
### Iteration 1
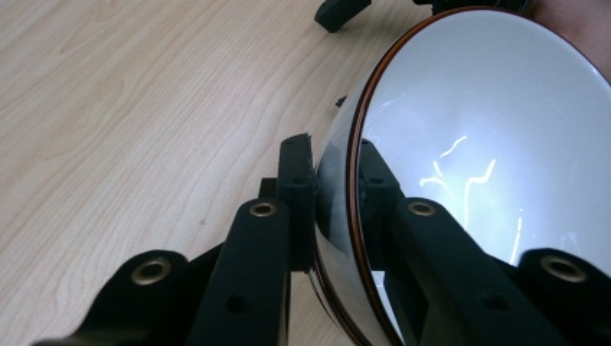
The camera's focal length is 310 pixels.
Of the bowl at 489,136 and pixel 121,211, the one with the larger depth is pixel 121,211.
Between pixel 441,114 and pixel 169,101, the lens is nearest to pixel 441,114.

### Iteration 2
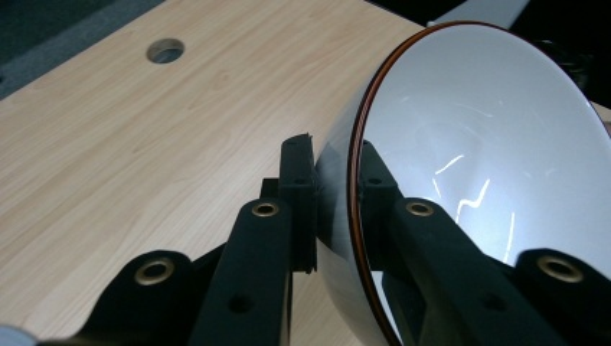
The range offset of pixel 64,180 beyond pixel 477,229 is 5.8 inches.
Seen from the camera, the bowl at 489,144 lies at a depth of 6.8 inches.

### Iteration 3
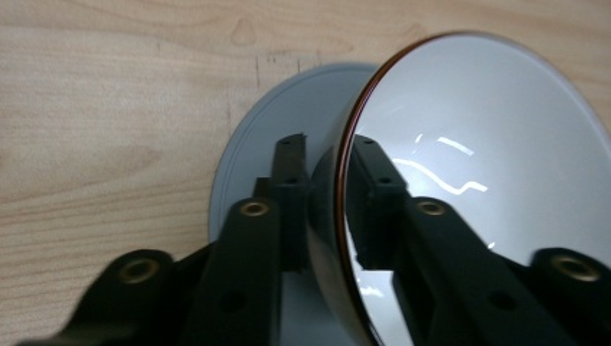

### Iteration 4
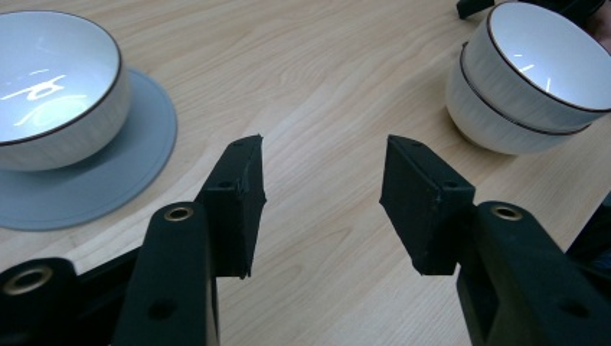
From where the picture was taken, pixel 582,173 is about 11.8 inches away.
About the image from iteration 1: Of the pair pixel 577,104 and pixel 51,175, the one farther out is pixel 51,175.
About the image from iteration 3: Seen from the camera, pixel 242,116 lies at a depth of 5.5 inches.
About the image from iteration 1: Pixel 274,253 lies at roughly 2.5 inches from the camera.
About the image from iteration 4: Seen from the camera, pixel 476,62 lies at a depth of 9.4 inches.
